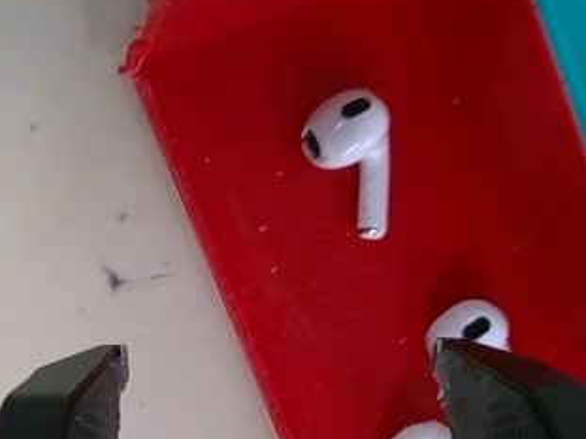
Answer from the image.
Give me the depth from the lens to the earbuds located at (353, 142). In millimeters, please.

About 181 millimeters.

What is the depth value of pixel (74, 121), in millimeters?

I'd say 182 millimeters.

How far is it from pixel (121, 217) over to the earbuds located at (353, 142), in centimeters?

My estimate is 6.0 centimeters.

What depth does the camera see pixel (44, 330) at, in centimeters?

About 17.5 centimeters from the camera.

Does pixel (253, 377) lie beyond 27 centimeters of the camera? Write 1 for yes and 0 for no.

0

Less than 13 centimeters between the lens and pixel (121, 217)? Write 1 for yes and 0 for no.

0

